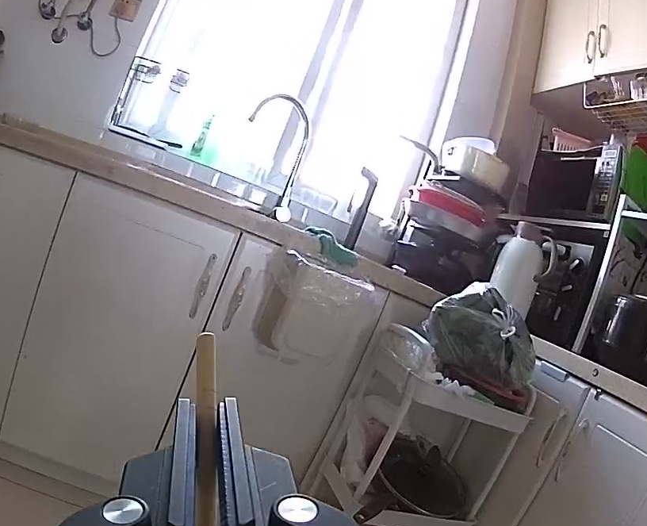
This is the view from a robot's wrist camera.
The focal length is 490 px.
The estimated depth of pixel (577,43) from the camera is 1.52 m.
Of pixel (18,501) and pixel (369,120), nearest the camera position is pixel (18,501).
The camera's distance to pixel (141,247) comes out to 0.97 m.
Measured from the camera, pixel (341,226) is 1.65 m away.
